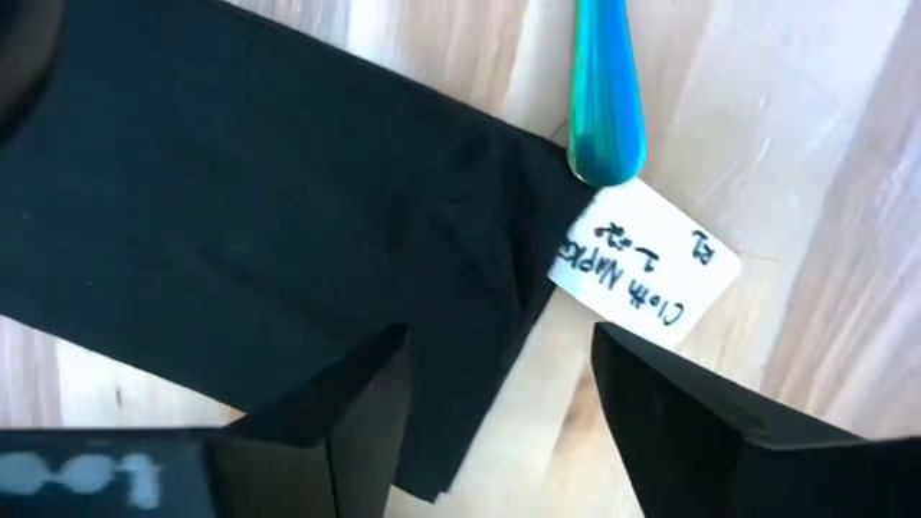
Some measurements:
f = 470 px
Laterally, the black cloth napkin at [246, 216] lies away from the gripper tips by 7.6 centimetres left.
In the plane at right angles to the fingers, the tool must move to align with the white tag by 4.5 centimetres right and 0.4 centimetres up.
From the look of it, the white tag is 14.4 centimetres from the camera.
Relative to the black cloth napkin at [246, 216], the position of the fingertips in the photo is lower.
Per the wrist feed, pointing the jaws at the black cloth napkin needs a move up.
